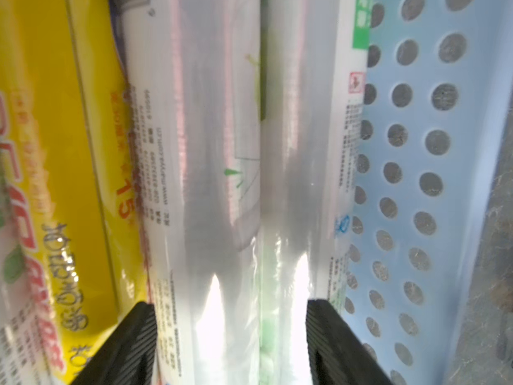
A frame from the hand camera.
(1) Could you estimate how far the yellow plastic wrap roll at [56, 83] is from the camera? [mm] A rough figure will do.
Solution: 77 millimeters
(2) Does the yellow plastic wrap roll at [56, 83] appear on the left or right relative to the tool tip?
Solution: left
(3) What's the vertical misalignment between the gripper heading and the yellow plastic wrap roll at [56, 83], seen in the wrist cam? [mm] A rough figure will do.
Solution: up by 71 millimeters
